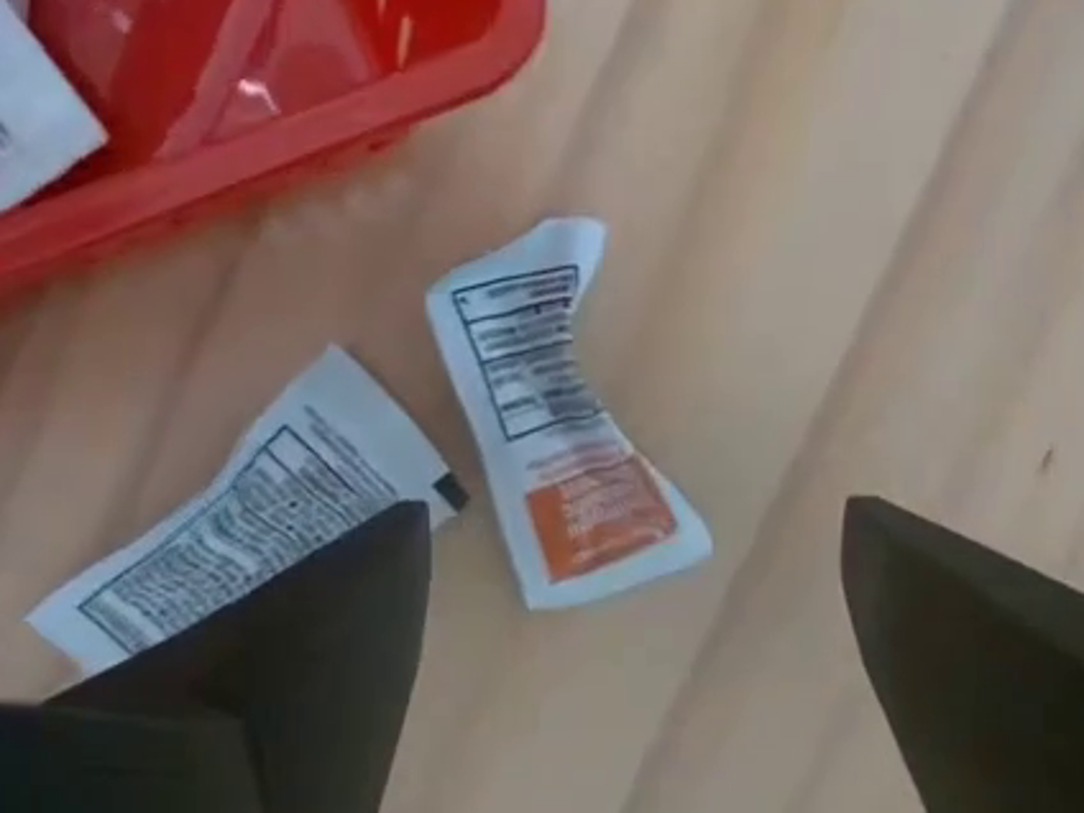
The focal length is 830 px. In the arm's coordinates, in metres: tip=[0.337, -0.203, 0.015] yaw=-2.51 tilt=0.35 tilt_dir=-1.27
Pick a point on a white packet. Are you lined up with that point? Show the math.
White packet: at (599, 522)
Spot straight below the gripper: (622, 507)
Gap right in the image ≈ -0.004 m
Gap up in the image ≈ -0.002 m
Image right, in the arm's axes = (cos(yaw), sin(yaw)) = (cos(-2.51), sin(-2.51)) = (-0.807, -0.590)
Image up, in the arm's axes = (-sin(yaw), cos(yaw)) = (0.590, -0.807)
Move = gap right * image right + gap up * image up = -0.004 * (-0.807, -0.590) + (-0.002) * (0.590, -0.807) = (0.002, 0.004) m
Goal = tip + move = (0.337, -0.203) + (0.002, 0.004) = (0.339, -0.199) m
Length of the move = sqrt(0.002^2 + 0.004^2) = 0.004 m
Lined up (within 0.02 m)? 0.004 < 0.02, so yes
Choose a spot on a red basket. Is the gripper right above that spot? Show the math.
Red basket: at (256, 44)
Spot straight below the gripper: (622, 507)
Gap right in the image ≈ -0.055 m
Gap up in the image ≈ 0.069 m
Image right, in the arm's axes = (cos(yaw), sin(yaw)) = (cos(-2.51), sin(-2.51)) = (-0.807, -0.590)
Image up, in the arm's axes = (-sin(yaw), cos(yaw)) = (0.590, -0.807)
Move = gap right * image right + gap up * image up = -0.055 * (-0.807, -0.590) + 0.069 * (0.590, -0.807) = (0.085, -0.023) m
Goal = tip + move = (0.337, -0.203) + (0.085, -0.023) = (0.422, -0.226) m
Length of the move = sqrt(0.085^2 + (-0.023)^2) = 0.088 m
Lined up (within 0.02 m)? 0.088 >= 0.02, so no
